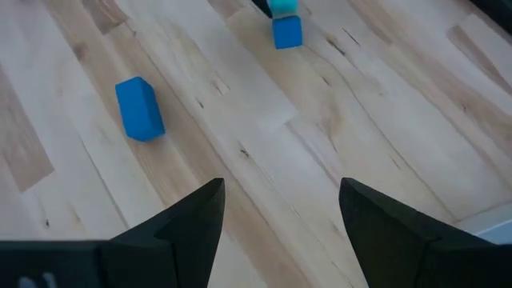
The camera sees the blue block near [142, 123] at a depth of 27 cm.
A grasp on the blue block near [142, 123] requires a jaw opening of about 4 cm.
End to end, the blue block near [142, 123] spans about 7 cm.
